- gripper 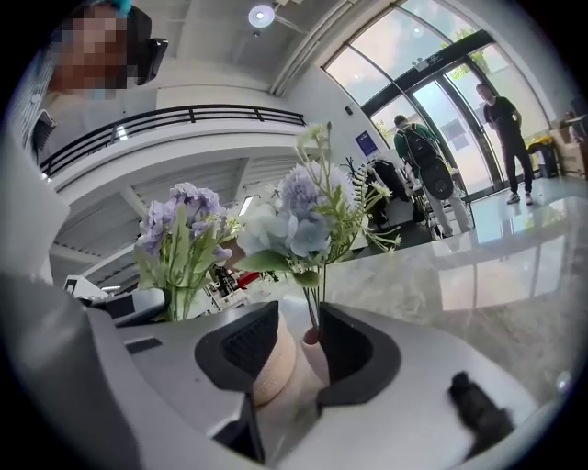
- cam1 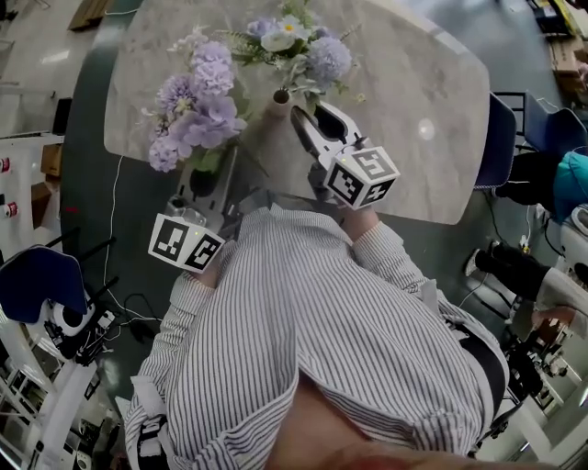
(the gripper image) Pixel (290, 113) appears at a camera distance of 2.91 metres.
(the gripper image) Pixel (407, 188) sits 2.01 metres from the camera.
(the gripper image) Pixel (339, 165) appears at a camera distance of 3.03 metres.
